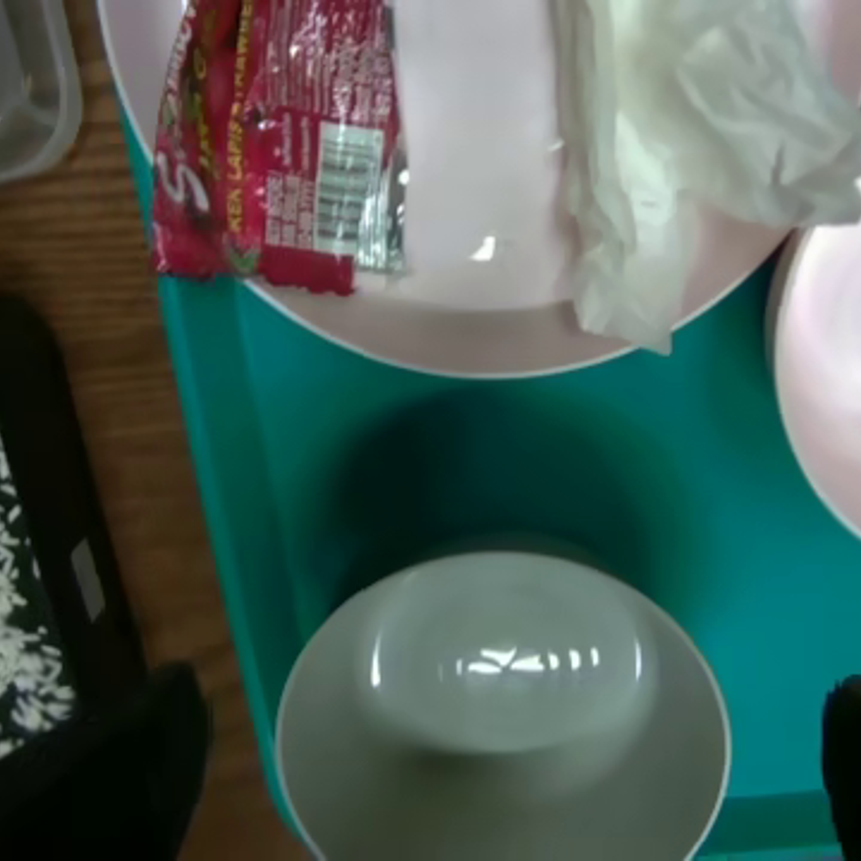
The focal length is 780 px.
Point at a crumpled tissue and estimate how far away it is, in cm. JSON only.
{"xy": [694, 144], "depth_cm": 17.4}
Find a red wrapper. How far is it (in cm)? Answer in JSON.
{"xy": [269, 144], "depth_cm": 19.0}
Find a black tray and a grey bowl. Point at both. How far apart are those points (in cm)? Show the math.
Black tray: pixel (53, 443), depth ≈ 21.7 cm
Grey bowl: pixel (498, 704), depth ≈ 25.2 cm
Difference in the image plane ≈ 15.0 cm
Depth difference = 25.2 - 21.7 = 3.5 cm
Distance = √(difference in the image plane² + depth difference²) = √(15.0² + 3.5²) = 15.4 cm
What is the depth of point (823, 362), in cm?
21.3
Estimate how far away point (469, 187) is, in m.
0.21
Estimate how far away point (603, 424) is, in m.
0.23
